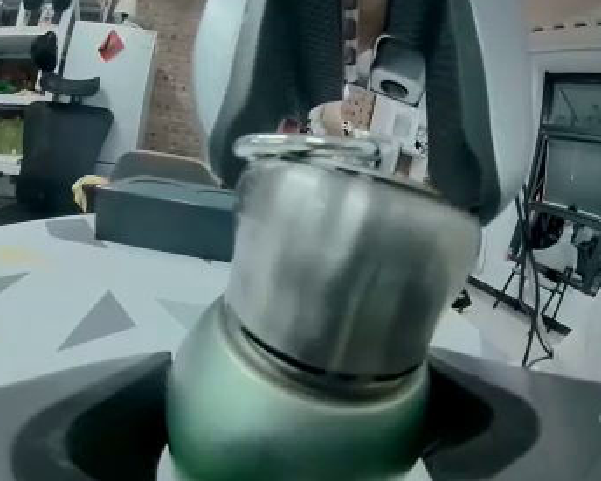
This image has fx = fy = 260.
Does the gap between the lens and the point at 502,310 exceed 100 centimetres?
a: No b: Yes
b
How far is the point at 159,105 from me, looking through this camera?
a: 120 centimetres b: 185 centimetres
b
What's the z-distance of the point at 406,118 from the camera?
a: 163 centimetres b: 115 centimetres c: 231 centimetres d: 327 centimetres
c
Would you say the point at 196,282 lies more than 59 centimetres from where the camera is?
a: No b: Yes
a
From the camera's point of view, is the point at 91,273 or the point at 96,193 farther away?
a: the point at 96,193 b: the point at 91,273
a
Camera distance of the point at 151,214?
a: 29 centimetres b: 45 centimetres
a
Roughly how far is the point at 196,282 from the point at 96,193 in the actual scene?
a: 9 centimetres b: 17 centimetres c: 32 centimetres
b
